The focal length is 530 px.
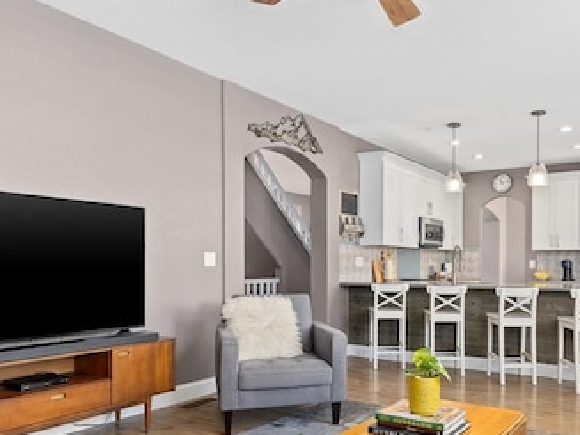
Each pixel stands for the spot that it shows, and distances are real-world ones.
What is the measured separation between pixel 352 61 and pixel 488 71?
113 cm

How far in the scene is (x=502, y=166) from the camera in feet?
26.5

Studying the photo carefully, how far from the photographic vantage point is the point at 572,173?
294 inches

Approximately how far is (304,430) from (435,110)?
3512mm

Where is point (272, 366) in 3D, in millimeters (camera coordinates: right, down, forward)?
(-107, 1014, 3599)

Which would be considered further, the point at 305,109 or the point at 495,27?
the point at 305,109

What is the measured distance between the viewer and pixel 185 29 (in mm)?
3955

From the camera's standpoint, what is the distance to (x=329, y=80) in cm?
481

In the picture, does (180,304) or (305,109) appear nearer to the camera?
(180,304)

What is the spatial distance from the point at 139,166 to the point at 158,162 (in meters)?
0.18

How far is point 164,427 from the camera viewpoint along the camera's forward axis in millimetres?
3734

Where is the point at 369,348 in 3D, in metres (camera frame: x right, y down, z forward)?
(0.95, 1.55, 6.12)

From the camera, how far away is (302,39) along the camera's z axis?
13.1 feet

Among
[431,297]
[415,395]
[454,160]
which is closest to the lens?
[415,395]

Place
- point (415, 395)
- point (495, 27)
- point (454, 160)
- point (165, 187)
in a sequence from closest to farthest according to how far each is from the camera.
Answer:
1. point (415, 395)
2. point (495, 27)
3. point (165, 187)
4. point (454, 160)

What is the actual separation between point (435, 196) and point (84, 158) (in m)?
5.27

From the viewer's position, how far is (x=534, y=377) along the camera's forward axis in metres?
4.59

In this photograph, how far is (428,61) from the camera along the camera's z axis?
4198 mm

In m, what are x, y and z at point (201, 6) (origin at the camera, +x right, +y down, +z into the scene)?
(-0.52, -1.30, 3.61)

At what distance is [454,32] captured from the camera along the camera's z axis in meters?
3.67

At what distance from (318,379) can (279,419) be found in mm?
434

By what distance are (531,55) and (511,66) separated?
0.23 m
